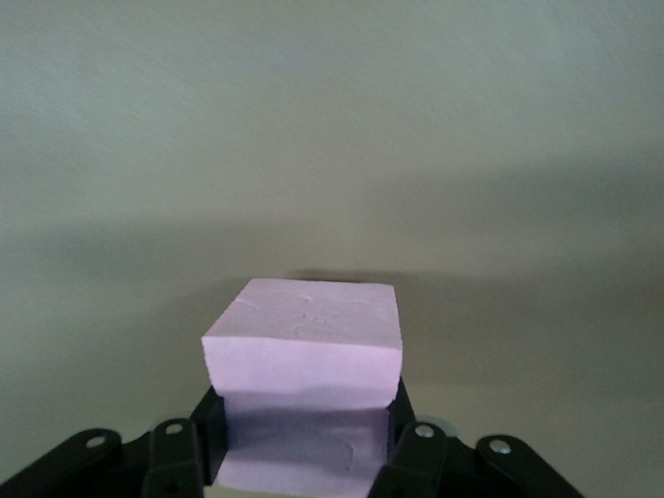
- distance camera to the spot at (77, 261): 207 millimeters
- the spot at (86, 384) depth (from camera): 227 millimeters
- distance between the spot at (556, 222) and the spot at (520, 460): 132 millimeters
- 3D distance between the spot at (77, 261) and the spot at (102, 442): 133 millimeters
- the spot at (520, 460) camera distance: 101 millimeters
- the spot at (556, 222) depth: 196 millimeters
- the spot at (102, 442) distance from viewpoint: 105 millimeters
